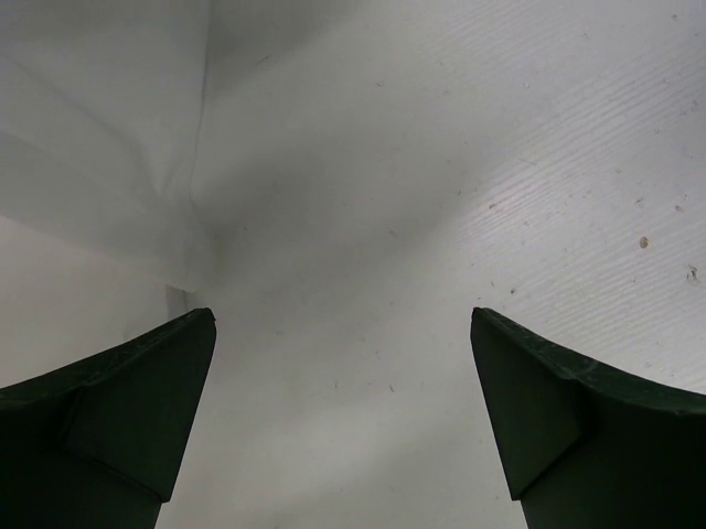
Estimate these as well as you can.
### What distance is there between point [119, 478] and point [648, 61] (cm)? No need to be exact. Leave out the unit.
30

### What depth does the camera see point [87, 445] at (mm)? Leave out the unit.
82

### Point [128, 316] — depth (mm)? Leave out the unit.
284

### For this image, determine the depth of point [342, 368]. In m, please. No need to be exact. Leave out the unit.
0.25

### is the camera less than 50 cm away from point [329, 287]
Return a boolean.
True

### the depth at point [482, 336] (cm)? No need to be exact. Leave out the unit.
14

